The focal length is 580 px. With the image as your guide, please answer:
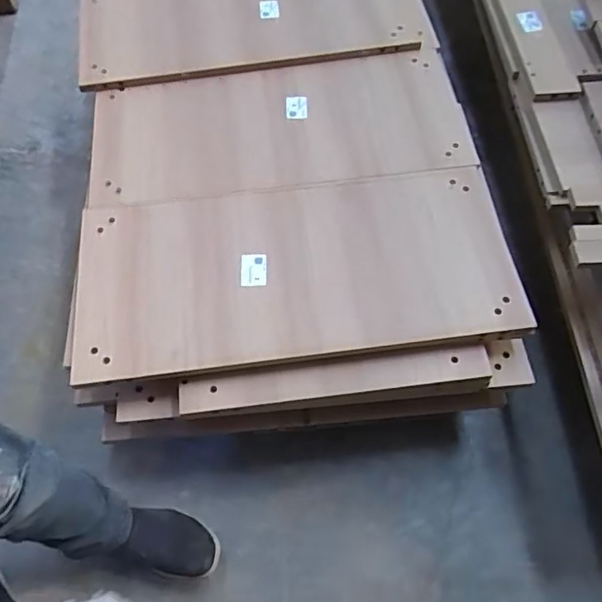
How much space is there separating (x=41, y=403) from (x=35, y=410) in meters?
0.016

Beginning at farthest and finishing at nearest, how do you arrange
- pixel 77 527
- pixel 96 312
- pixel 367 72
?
pixel 367 72 → pixel 96 312 → pixel 77 527

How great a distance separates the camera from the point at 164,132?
1.073m

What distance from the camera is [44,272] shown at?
1.225 metres

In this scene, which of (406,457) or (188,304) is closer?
(188,304)

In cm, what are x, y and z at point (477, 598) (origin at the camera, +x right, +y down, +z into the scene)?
(28.3, 47.7, 92.2)

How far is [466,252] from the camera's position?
3.120 feet

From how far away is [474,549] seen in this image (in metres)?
0.963

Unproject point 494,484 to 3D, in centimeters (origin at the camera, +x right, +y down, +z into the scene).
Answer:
(34.2, 32.3, 101.4)

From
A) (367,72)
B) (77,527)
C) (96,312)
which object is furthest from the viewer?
(367,72)

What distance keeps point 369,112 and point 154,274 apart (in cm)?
51.5

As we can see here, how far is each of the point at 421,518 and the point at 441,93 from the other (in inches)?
31.61

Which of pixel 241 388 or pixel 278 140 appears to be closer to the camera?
pixel 241 388

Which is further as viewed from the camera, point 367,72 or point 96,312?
point 367,72

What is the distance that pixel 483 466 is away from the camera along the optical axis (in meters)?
1.028

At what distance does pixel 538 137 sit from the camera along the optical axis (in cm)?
111.5

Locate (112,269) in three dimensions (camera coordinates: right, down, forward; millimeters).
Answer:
(-305, -51, 928)

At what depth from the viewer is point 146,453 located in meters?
1.032

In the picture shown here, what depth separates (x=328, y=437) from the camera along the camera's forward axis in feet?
3.385

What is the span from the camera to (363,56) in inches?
46.51

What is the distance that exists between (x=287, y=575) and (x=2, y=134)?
1195 millimetres

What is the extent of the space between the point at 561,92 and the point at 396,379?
0.657m

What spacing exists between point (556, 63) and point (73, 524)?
115.1 centimetres
